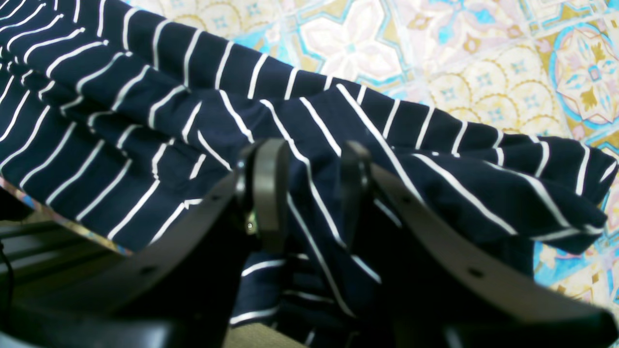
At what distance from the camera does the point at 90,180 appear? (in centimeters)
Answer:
Approximately 19.9 cm
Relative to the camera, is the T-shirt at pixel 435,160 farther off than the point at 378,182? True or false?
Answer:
True
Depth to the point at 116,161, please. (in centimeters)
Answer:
Approximately 19.9 cm
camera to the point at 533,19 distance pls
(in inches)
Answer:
Approximately 8.0 in
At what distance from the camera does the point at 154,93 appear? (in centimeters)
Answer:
Approximately 19.4 cm
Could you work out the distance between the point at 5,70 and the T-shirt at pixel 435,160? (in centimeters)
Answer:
Approximately 33.0 cm
